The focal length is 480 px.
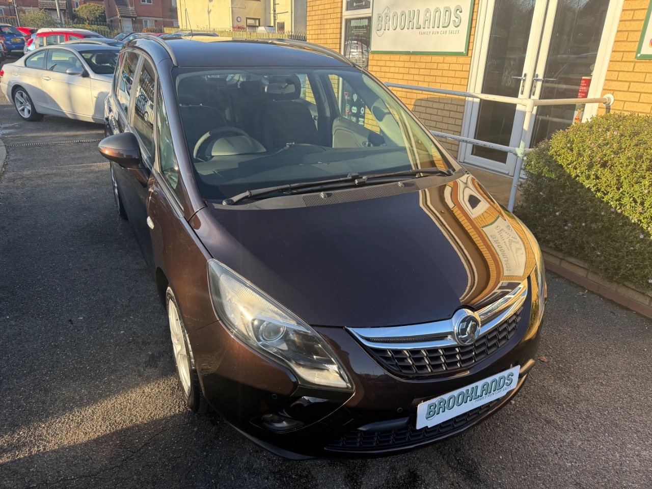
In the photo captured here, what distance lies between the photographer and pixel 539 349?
3.07 m

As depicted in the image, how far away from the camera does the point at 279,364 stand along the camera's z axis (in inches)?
71.0

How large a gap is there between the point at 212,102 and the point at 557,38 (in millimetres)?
4718

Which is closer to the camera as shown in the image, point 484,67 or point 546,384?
point 546,384

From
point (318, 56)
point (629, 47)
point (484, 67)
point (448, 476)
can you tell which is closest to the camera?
point (448, 476)

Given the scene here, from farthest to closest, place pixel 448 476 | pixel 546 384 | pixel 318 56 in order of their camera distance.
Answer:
pixel 318 56 > pixel 546 384 > pixel 448 476

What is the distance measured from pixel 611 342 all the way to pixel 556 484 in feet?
4.64

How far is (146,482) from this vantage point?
2.13 m

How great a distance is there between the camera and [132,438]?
237 centimetres

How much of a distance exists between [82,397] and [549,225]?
12.1ft

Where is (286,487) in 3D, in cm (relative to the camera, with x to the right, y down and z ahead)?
(-18, 108, 212)

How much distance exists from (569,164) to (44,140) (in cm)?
878

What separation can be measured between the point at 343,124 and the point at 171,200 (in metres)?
1.45

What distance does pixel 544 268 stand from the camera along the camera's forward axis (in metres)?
2.42

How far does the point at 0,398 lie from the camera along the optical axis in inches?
103

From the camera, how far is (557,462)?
7.44 feet

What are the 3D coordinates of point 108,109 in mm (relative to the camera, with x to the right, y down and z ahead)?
(-2207, -1369, 4855)

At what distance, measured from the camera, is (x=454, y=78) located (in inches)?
270

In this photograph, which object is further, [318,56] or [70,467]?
[318,56]

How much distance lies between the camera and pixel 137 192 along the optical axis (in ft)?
10.6

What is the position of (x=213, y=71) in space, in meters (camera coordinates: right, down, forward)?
(-0.68, -1.04, 2.87)

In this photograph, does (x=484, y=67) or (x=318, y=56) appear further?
(x=484, y=67)

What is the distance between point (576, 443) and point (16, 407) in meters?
2.91
